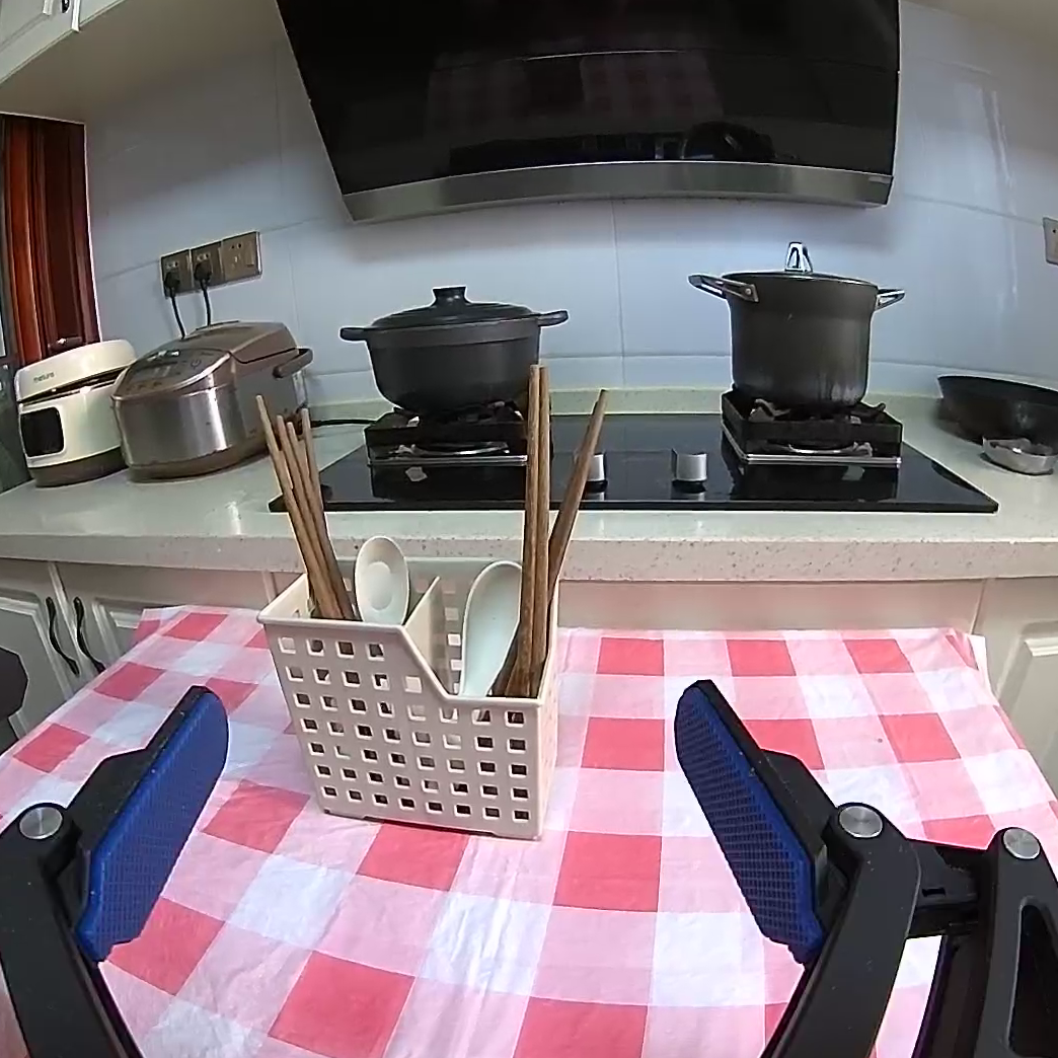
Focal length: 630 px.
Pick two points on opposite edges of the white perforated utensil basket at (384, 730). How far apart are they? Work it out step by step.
Actual size ≈ 16.1 cm
Edges: (402, 822), (412, 558)
Apparent size = √((412 − 402)² + (822 − 558)²) = 264 px
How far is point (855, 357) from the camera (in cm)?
61.4
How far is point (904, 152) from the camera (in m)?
0.735
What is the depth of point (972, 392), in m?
0.698
